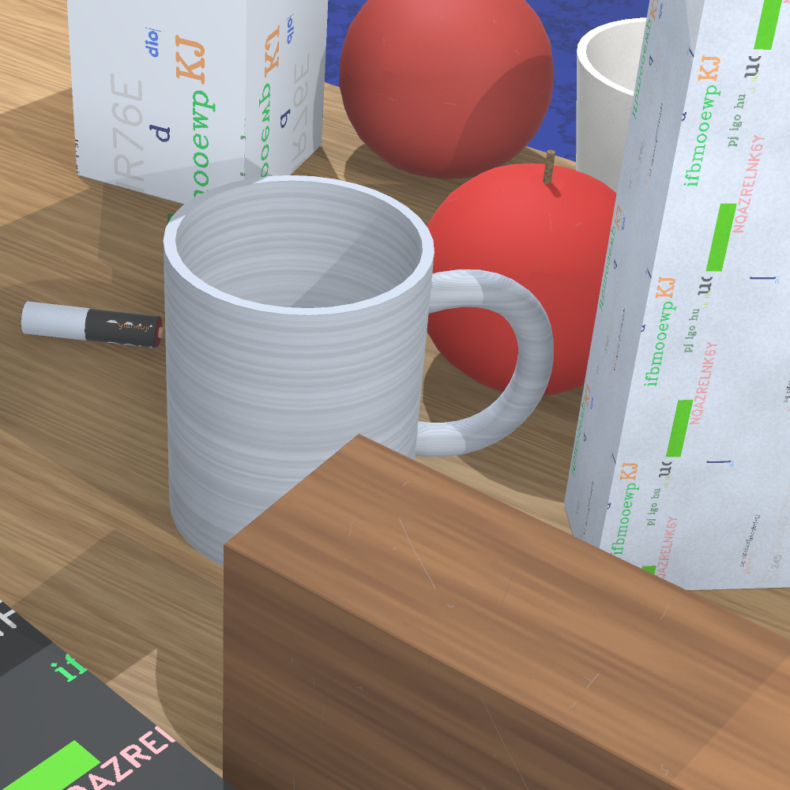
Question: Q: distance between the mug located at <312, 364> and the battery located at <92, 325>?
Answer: 5.6 inches

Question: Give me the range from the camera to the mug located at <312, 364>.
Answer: 15.2 inches

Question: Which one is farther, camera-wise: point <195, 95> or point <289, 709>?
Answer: Point <195, 95>

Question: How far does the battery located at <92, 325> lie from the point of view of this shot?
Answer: 19.9 inches

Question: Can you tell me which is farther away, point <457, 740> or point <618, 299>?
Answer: Point <618, 299>

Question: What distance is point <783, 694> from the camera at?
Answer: 11.8 inches

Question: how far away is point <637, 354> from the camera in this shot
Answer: 15.1 inches

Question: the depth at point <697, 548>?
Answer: 16.7 inches

